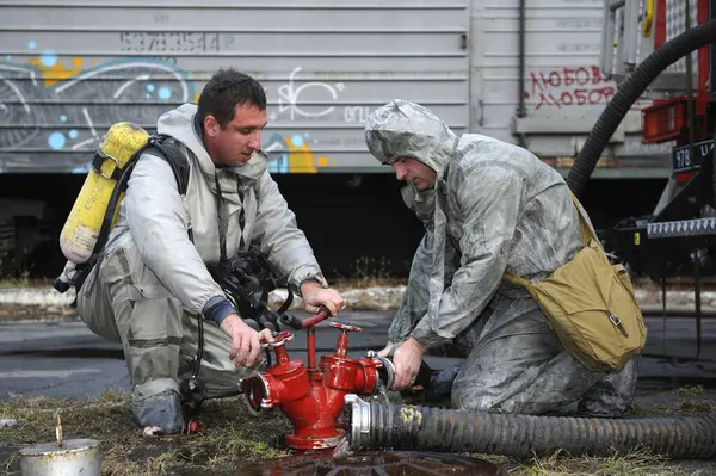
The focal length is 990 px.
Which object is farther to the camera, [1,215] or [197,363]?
[1,215]

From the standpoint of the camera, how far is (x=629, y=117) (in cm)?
970

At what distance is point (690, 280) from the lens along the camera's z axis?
33.7ft

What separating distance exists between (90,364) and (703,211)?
12.2 feet

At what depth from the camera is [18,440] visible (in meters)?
3.69

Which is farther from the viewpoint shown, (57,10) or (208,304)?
(57,10)

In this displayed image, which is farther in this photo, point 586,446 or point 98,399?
point 98,399

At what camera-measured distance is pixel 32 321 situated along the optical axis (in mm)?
8562

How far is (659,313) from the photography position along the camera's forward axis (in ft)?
28.4

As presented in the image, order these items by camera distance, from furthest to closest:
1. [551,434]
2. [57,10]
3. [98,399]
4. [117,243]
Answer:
[57,10] > [98,399] > [117,243] > [551,434]

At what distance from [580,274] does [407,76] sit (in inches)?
252

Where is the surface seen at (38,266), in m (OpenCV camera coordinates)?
(-3.45, 0.31, 10.71)

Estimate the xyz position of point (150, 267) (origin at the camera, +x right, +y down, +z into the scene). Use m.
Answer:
(-0.73, 0.11, 3.51)

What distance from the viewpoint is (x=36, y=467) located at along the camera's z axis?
2629 millimetres

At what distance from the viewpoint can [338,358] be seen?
338 centimetres

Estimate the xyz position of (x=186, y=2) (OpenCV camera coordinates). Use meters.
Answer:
(-1.65, -2.26, 9.55)

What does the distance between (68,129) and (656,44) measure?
570 centimetres

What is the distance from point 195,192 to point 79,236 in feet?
1.65

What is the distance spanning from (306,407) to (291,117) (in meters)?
6.56

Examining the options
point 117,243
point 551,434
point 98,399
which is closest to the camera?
point 551,434

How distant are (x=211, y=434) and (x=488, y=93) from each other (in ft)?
22.0

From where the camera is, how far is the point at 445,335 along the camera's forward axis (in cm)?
340

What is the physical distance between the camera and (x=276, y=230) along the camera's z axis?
4.13 meters
